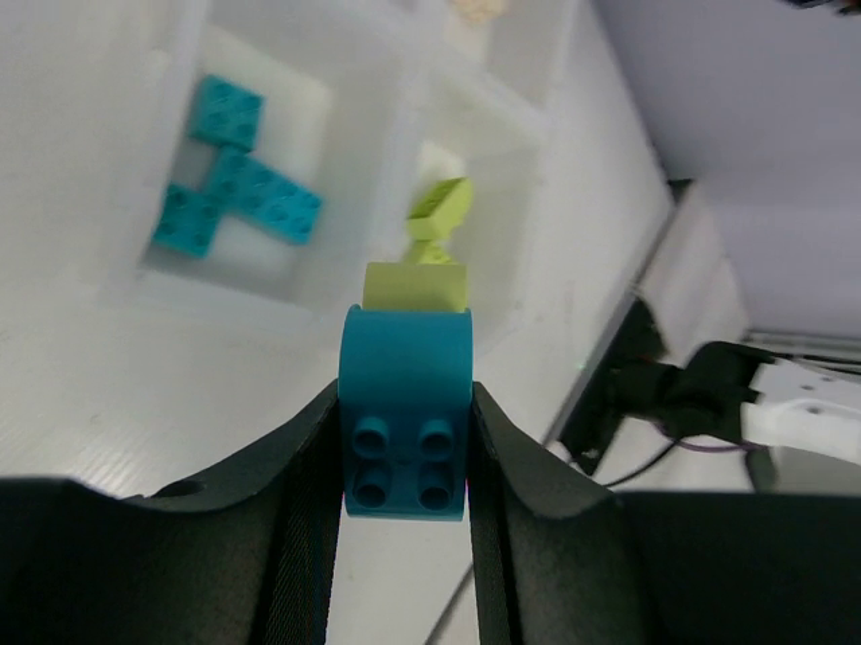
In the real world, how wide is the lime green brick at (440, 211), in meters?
0.034 meters.
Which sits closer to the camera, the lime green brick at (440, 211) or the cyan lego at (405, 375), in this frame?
The cyan lego.
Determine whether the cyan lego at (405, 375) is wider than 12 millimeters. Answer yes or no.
Yes.
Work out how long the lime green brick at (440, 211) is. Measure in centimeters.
5.8 centimeters.
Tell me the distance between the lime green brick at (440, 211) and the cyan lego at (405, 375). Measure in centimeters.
26.4 centimeters.
